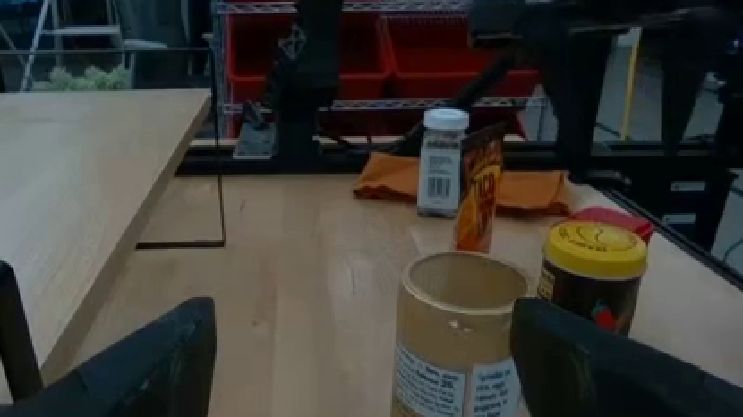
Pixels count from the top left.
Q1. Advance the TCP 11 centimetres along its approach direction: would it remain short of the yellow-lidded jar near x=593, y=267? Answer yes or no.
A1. yes

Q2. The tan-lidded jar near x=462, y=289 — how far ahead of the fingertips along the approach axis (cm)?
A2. around 15.3 centimetres

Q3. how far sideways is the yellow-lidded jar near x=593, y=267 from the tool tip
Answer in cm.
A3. right by 12.9 centimetres

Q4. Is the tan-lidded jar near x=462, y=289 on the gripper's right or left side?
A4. right

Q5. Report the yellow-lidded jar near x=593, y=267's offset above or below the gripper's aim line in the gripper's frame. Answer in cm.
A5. down by 6.3 centimetres

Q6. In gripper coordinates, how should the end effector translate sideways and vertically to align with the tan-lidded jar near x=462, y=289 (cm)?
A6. right by 6.0 centimetres, down by 6.7 centimetres

